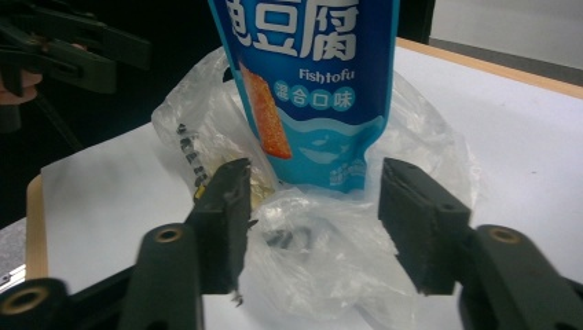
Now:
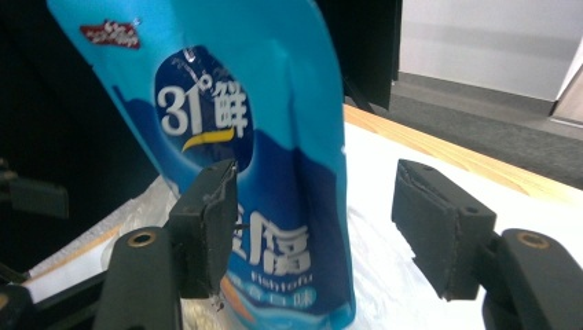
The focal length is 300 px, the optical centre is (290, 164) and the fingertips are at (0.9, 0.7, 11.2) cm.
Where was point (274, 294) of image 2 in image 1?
[317, 93]
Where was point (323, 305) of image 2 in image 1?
[360, 114]
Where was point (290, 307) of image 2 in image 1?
[331, 109]
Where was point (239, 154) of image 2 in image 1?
out of view
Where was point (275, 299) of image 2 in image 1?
[318, 98]
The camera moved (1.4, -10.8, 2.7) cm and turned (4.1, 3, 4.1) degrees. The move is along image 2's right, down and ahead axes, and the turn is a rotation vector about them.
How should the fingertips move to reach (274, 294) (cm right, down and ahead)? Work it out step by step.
Match in image 1: (317, 93)
Lens distortion: small
With the camera's turn undone = (317, 93) rotated by (-4.1, -3, -4.1) degrees = (297, 114)
Disparity in y = 114 - 294 = -180 px
Pixels from centre = 114 - 164 = -50 px
Depth = (focal length × move down - pixels from centre × move ahead) / disparity = (300 × (-10.8) - (-50) × 2.7) / (-180) = (-3240 - (-135)) / (-180) = -3105 / (-180) = 17.2 cm
Right of the camera = (x - centre x) × depth / focal length = (274 - 290) × 17.2 / 300 = -0.9 cm
Down from the camera = (y - centre y) × depth / focal length = (294 - 164) × 17.2 / 300 = 7.5 cm
Offset = (right, down, depth) - fingertips = (-0.9, 7.5, 17.2) - (0.9, 0.7, 11.2) = (-1.8, 6.8, 6.0) cm
Between the fingers? no
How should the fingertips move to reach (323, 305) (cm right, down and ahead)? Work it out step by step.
Match in image 1: (360, 114)
Lens distortion: small
With the camera's turn undone = (360, 114) rotated by (-4.1, -3, -4.1) degrees = (340, 132)
Disparity in y = 132 - 305 = -173 px
Pixels from centre = 132 - 164 = -32 px
Depth = (focal length × move down - pixels from centre × move ahead) / disparity = (300 × (-10.8) - (-32) × 2.7) / (-173) = (-3240 - (-86.4)) / (-173) = -3153.6 / (-173) = 18.2 cm
Right of the camera = (x - centre x) × depth / focal length = (323 - 290) × 18.2 / 300 = 2.0 cm
Down from the camera = (y - centre y) × depth / focal length = (305 - 164) × 18.2 / 300 = 8.6 cm
Offset = (right, down, depth) - fingertips = (2.0, 8.6, 18.2) - (0.9, 0.7, 11.2) = (1.1, 7.9, 7.0) cm
Between the fingers? no
